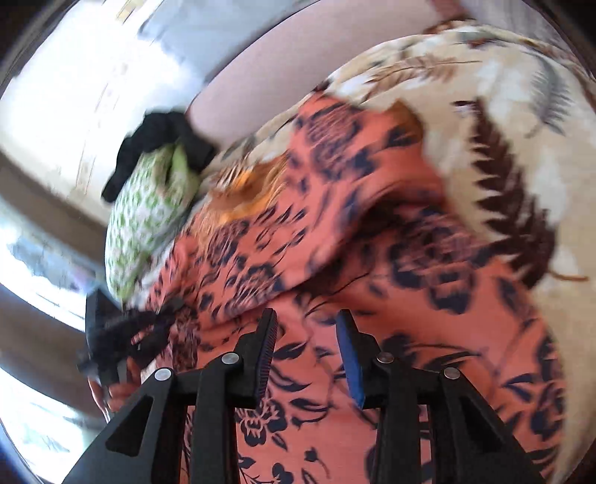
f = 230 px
### How far apart are the green-and-white patterned cloth @ (149,212) and pixel (139,91) in real space, point to point? Measure in metres.
roughly 0.516 m

### The black cloth is how far from the camera? Measure in metres.
roughly 0.474 m

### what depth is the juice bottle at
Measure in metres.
There isn't a juice bottle in this view.

